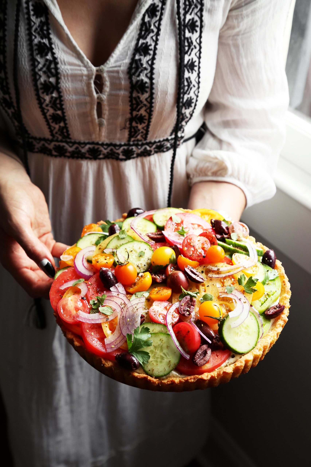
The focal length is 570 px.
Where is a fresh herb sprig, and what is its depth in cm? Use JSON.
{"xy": [139, 343], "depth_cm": 55.5}
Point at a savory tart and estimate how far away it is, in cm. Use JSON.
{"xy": [171, 299], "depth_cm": 59.7}
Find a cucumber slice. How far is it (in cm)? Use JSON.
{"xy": [162, 355], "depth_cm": 55.9}
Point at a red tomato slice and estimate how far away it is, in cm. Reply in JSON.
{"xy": [205, 368], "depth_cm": 55.9}
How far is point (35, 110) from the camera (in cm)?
68.6
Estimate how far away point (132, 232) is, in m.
0.65
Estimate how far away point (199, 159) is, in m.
0.79
